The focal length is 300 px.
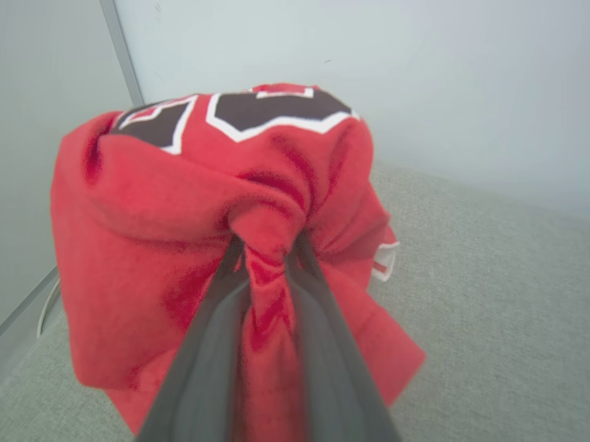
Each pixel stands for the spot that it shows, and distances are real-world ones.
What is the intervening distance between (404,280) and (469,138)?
0.304 meters

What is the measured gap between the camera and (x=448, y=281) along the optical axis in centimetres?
24.8

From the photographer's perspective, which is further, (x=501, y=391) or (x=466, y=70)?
(x=466, y=70)

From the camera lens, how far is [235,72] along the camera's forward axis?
1.725 ft

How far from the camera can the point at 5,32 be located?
1.110ft

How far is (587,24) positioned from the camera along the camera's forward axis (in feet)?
1.001

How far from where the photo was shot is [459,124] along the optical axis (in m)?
0.430

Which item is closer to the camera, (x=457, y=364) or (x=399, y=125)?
(x=457, y=364)

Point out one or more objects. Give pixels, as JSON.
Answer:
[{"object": "garment", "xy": [145, 245]}]

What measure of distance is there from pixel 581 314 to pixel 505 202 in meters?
0.130

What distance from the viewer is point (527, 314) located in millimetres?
232

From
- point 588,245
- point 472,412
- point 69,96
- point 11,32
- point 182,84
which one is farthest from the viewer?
point 182,84

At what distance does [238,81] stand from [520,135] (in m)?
0.450

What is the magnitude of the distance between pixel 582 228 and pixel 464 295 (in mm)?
180

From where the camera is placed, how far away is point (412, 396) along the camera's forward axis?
19.2cm

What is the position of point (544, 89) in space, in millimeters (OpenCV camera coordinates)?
(302, -159, 362)

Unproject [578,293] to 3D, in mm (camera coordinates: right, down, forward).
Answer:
(230, 59, 248)

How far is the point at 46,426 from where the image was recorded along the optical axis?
17.8 centimetres
